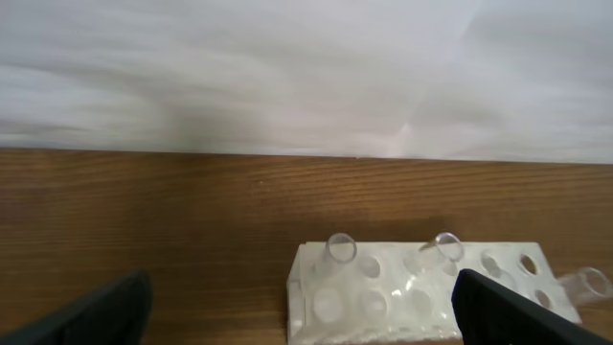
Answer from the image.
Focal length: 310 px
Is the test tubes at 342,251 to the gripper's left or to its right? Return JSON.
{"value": "right"}
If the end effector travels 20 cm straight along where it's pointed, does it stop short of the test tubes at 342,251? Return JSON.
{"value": false}
